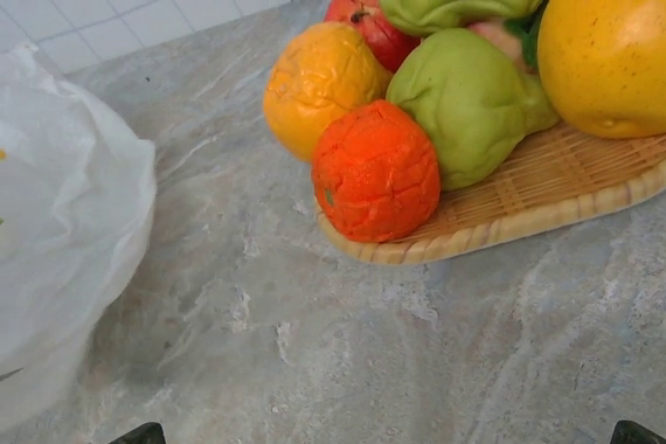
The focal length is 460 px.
Carrying the pebbled red-orange fruit seen at 374,170 to the tray seen at 549,210 means a horizontal move to the right in the frame.
Horizontal centring requires the smooth green pear seen at 469,106 to move toward the left.
In image terms, the vertical direction the smooth green pear seen at 469,106 must move to reach the tray seen at 549,210 is down.
